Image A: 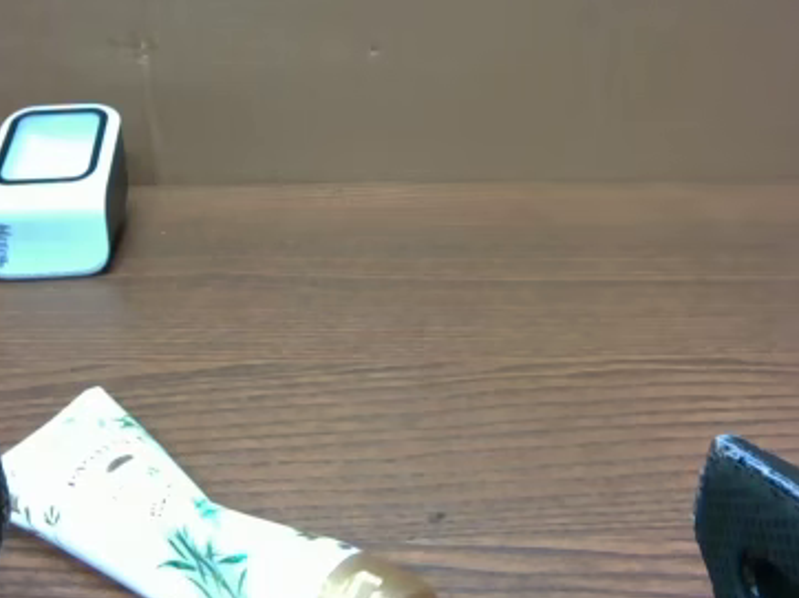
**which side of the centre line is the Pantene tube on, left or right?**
Left

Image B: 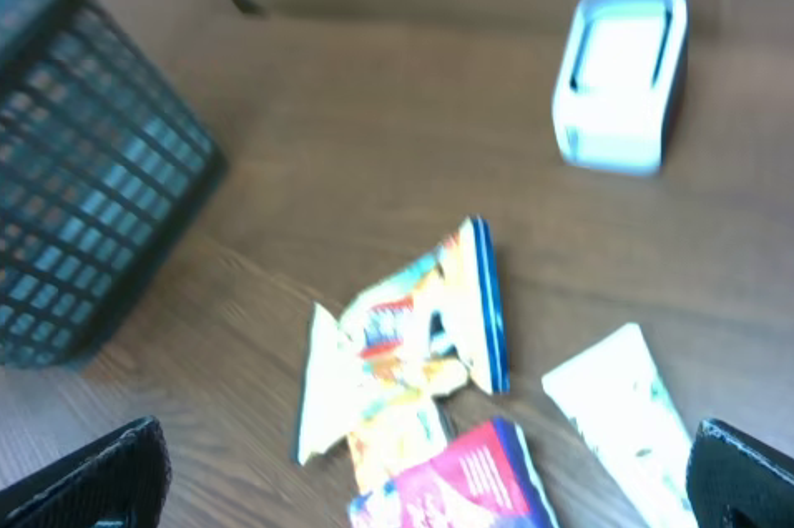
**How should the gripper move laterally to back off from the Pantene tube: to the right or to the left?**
Left

